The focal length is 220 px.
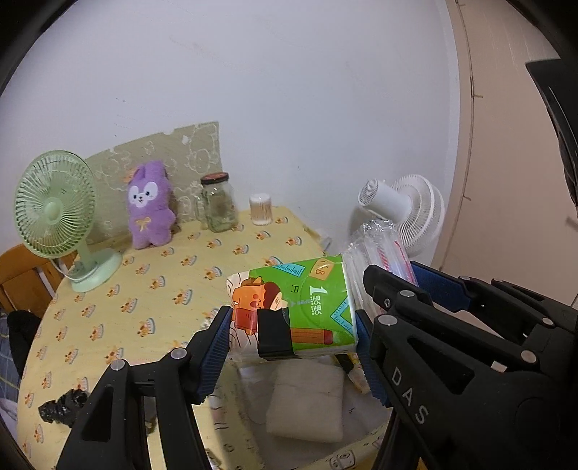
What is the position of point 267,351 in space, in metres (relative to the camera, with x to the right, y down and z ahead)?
(-0.011, 0.047, 0.098)

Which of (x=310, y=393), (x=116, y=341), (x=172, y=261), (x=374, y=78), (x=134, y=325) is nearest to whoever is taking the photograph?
(x=310, y=393)

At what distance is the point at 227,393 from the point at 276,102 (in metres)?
0.655

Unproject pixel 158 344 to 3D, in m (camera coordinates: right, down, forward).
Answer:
(-0.194, 0.134, 0.264)

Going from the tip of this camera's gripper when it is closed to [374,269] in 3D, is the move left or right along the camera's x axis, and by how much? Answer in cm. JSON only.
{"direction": "right", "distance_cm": 4.8}

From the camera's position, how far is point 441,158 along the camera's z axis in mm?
809

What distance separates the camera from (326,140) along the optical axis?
63.0cm

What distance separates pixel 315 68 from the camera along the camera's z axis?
49.2 centimetres

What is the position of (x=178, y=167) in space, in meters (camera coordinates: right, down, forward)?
(-0.313, -0.237, 0.528)

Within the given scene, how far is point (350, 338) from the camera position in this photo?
0.304ft

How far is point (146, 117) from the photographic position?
0.418 m

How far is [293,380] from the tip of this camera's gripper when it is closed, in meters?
0.118

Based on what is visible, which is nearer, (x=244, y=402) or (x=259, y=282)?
(x=259, y=282)

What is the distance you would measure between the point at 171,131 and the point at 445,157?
44.35 inches

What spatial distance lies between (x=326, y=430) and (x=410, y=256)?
0.603 metres

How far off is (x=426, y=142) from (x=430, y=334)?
3.250ft

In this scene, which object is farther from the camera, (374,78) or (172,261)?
(374,78)

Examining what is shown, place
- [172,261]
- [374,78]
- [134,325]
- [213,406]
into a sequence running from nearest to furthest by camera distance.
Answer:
[213,406], [134,325], [172,261], [374,78]

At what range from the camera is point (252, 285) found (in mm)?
120

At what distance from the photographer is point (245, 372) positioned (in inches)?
8.89

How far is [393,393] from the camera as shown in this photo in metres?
0.053

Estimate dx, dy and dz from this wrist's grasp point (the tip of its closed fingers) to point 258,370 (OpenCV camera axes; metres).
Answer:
(-0.037, 0.100, 0.098)

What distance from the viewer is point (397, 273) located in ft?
0.422

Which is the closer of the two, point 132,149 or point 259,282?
point 259,282

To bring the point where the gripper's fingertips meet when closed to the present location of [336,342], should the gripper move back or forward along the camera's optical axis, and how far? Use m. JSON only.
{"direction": "back", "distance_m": 0.038}

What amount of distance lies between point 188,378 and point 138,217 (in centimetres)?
54.1

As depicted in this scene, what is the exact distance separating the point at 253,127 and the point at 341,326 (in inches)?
23.72
